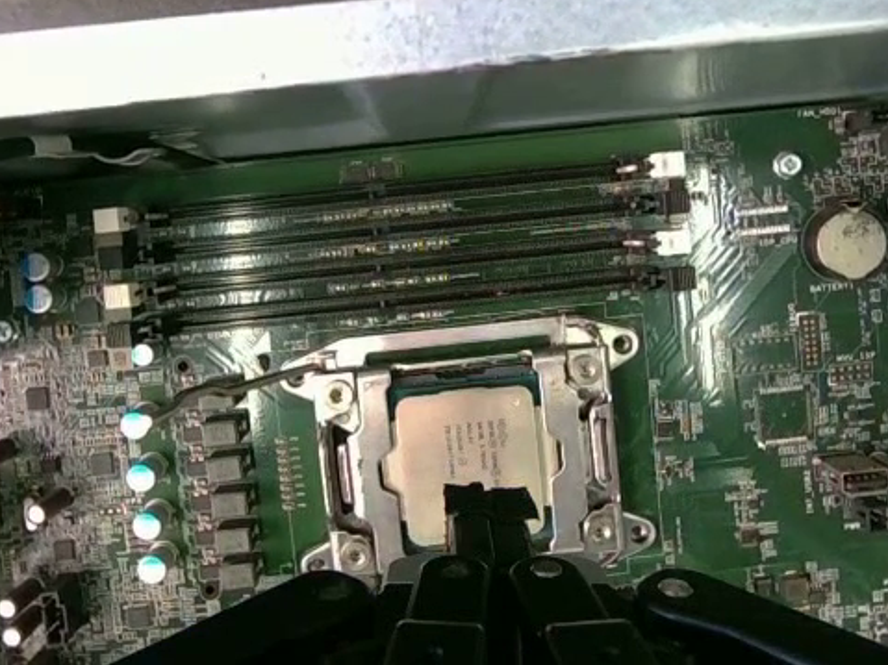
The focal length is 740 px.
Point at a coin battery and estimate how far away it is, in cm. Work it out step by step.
Pixel: (842, 238)
Opposite edges: (845, 202), (845, 280)
Apparent size = 280 - 202 = 78 px
Physical size ≈ 2.2 cm
Distance = focal length * physical size / apparent size = 740 * 2.2 / 78 = 20.9 cm
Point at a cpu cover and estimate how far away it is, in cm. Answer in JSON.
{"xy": [347, 432], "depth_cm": 20.7}
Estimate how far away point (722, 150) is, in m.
0.21
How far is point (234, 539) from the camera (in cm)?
20.5
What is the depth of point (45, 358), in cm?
20.9
